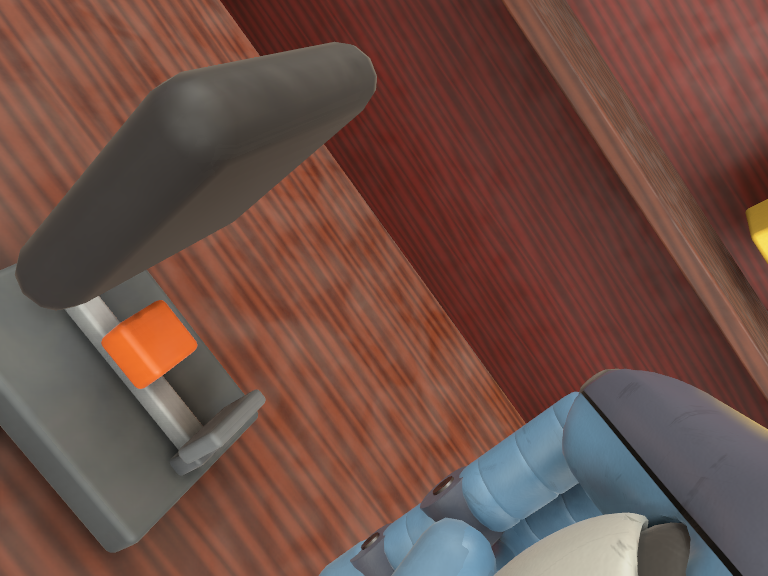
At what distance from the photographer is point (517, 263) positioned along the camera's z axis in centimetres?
151.2

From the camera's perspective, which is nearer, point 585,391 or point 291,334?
point 585,391

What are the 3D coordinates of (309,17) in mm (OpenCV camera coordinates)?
(-172, -625, 1466)

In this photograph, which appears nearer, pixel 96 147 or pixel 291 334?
pixel 96 147

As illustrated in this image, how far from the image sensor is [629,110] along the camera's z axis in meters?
1.116

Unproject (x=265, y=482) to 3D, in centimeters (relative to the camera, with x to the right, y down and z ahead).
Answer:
(-8.5, 14.0, 45.6)

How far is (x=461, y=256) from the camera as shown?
1.564m

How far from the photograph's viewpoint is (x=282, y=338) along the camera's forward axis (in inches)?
20.98

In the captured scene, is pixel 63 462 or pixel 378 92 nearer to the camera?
pixel 63 462

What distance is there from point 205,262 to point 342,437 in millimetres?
183

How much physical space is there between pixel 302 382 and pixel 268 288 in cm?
8.7

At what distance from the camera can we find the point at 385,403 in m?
0.591

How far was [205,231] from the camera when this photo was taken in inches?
12.51

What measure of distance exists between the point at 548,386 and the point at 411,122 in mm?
742

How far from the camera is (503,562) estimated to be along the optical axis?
129 mm

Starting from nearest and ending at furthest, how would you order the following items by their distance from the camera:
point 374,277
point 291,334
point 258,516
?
point 258,516 < point 291,334 < point 374,277

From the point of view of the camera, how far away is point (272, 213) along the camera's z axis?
59.6cm

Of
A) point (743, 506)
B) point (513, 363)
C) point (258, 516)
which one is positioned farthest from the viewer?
point (513, 363)

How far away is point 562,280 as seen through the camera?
148.5 centimetres

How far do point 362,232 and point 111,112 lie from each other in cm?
28.0

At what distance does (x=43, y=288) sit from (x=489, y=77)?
1250 mm

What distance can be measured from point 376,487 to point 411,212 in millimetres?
1096

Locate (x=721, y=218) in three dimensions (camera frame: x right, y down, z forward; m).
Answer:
(0.688, -0.142, 1.293)
